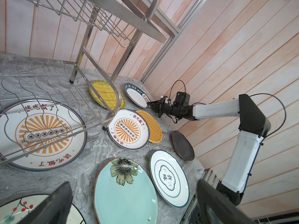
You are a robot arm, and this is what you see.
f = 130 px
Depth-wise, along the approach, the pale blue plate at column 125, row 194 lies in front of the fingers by 15.7 centimeters.
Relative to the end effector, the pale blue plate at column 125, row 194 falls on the left.
